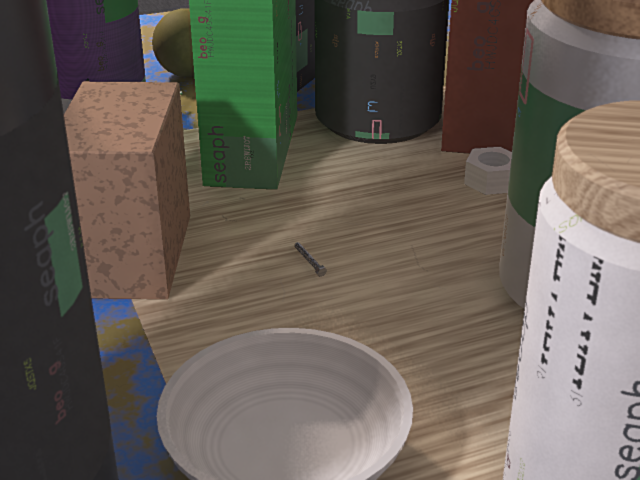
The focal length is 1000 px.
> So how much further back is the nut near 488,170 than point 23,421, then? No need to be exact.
Around 0.25 metres.
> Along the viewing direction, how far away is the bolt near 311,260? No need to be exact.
Around 0.45 metres.
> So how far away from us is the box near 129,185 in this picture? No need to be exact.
Around 0.40 metres.
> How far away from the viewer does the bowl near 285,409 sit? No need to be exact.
Around 0.37 metres.
